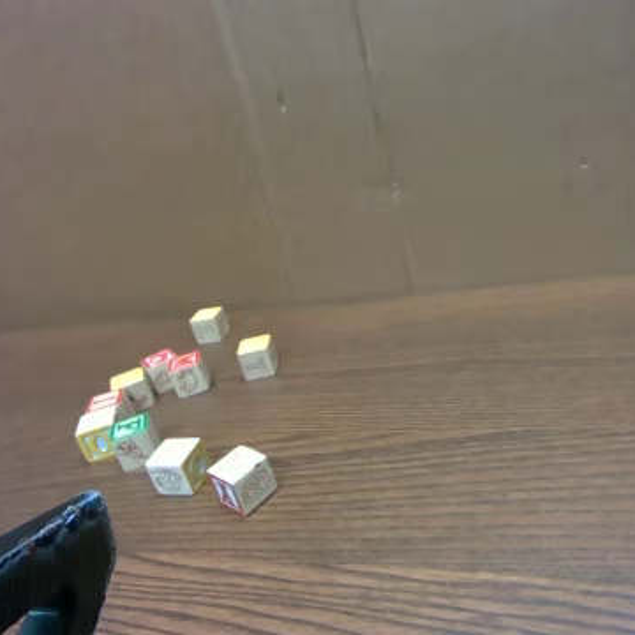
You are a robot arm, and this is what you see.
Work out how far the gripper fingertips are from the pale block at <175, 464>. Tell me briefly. Close to 343 millimetres.
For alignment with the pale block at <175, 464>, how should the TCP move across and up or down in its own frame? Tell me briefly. It's 147 millimetres left and 189 millimetres down.
